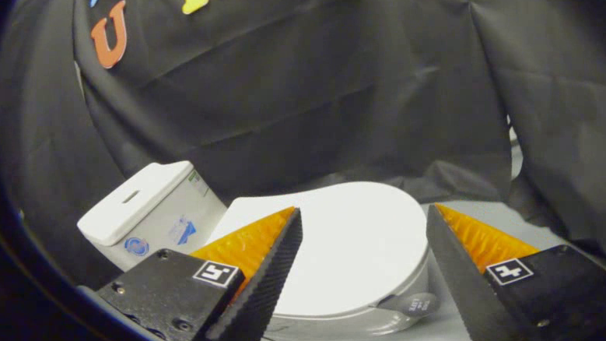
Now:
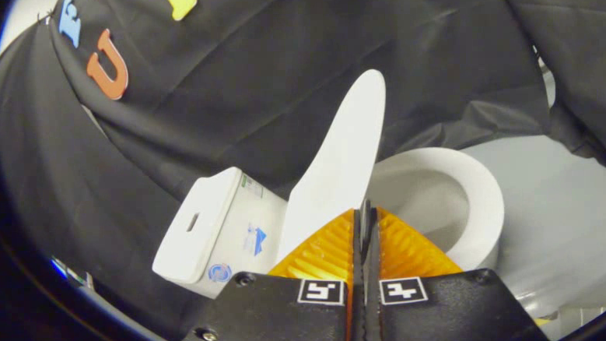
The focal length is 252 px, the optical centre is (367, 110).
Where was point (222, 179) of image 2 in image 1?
[172, 168]
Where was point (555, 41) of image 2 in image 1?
[527, 110]
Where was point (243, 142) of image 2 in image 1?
[207, 147]
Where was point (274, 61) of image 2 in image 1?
[256, 78]
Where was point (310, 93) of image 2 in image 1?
[280, 117]
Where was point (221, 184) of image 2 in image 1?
[169, 172]
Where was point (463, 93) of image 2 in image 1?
[429, 152]
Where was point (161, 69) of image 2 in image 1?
[155, 54]
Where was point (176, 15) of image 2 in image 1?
[186, 9]
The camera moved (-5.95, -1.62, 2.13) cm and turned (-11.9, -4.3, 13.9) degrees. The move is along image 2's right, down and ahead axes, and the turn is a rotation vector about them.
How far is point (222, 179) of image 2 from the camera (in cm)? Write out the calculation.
Match in image 1: (172, 168)
Lens distortion: too large to triangulate
Depth by eye ≈ 51.6 cm
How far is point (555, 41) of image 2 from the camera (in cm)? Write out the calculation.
Match in image 1: (527, 110)
Lens distortion: too large to triangulate
Depth by eye ≈ 56.3 cm
